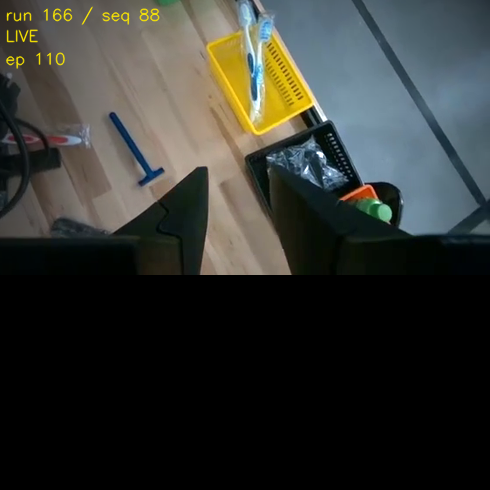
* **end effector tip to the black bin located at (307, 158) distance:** 33.5 centimeters.
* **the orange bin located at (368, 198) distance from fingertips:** 35.9 centimeters.
